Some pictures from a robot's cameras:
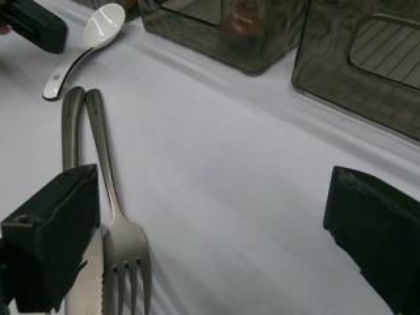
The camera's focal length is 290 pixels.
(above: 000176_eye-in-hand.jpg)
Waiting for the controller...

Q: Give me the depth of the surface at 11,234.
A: It's about 0.058 m away.
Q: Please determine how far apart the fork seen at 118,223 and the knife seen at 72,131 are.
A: Around 0.084 m, point to point.
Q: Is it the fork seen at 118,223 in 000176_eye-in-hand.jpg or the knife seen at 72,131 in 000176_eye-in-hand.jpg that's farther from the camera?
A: Looks like the knife.
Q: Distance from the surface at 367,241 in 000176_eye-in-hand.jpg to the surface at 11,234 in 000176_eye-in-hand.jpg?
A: Somewhere around 0.089 m.
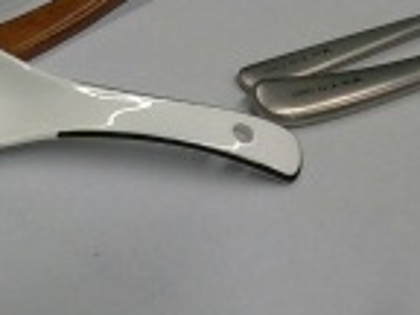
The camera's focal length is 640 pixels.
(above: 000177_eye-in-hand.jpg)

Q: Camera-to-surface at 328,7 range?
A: I'd say 0.260 m.
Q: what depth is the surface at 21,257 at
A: Looks like 0.155 m.
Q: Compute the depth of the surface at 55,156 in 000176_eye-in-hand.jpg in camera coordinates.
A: Close to 0.186 m.
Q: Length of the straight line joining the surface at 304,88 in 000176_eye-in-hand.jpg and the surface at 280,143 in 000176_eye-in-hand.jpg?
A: It comes to 0.053 m.
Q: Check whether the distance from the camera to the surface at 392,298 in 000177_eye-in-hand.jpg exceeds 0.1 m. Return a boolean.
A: True
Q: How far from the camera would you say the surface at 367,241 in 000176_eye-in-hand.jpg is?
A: The depth is 0.082 m.
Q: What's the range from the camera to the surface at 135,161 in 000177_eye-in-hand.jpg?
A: Roughly 0.184 m from the viewpoint.
